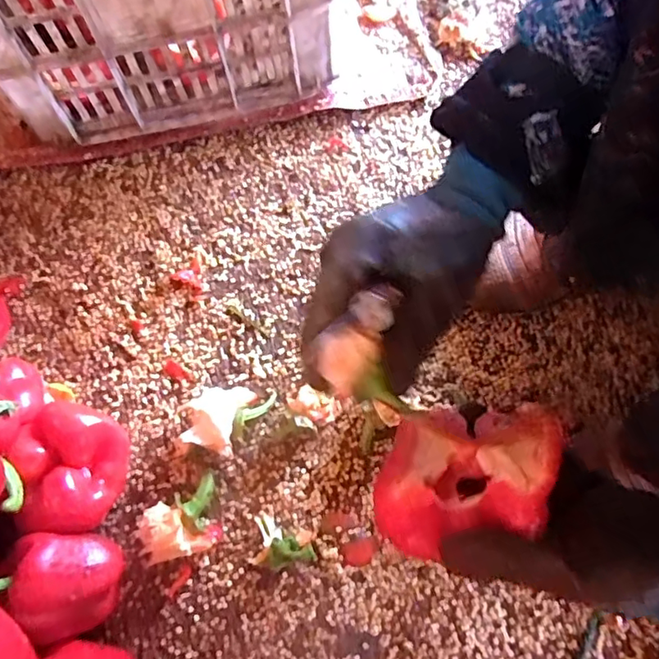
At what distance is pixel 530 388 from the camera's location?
484 millimetres

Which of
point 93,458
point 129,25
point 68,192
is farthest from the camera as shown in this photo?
point 68,192

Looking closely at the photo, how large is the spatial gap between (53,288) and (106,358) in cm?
9.4

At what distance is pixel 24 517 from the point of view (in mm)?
390

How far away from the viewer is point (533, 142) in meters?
0.30

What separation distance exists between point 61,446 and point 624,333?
0.48m

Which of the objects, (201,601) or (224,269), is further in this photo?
(224,269)

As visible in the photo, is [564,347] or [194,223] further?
[194,223]

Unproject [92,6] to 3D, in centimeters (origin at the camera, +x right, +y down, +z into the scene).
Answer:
(-19.1, -26.1, 44.8)

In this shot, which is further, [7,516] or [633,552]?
[7,516]

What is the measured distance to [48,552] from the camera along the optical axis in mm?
385

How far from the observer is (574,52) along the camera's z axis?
1.007ft

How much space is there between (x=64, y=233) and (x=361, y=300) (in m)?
0.41

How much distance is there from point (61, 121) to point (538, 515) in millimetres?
546

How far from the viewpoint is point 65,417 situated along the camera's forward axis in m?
0.42

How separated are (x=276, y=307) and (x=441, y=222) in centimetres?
25.2

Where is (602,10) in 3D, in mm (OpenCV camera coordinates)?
(143, -168, 293)

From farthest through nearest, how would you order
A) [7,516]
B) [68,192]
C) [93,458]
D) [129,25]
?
[68,192], [129,25], [93,458], [7,516]

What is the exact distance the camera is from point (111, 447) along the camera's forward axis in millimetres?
432

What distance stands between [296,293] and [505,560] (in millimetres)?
314

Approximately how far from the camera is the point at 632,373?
483mm

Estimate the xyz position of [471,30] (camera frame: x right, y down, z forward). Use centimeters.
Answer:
(15.8, -33.3, 62.0)

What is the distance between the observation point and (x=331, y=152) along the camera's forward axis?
580mm
